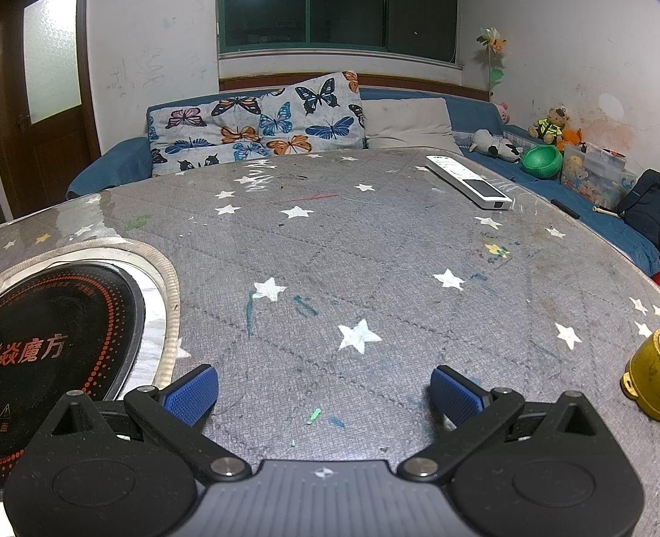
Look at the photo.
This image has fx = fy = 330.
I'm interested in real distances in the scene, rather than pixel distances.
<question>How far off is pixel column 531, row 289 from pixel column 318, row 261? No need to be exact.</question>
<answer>~6 inches</answer>
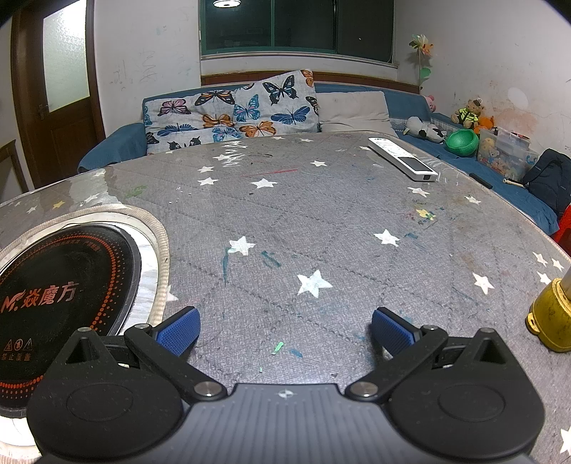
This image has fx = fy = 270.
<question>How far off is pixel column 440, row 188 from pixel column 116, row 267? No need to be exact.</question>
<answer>~15 inches</answer>
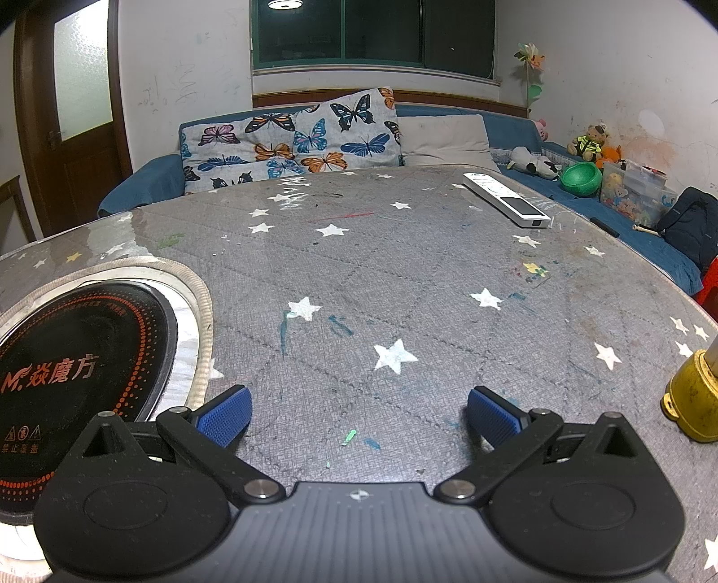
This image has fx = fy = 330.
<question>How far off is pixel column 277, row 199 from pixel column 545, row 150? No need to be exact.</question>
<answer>~89 inches</answer>
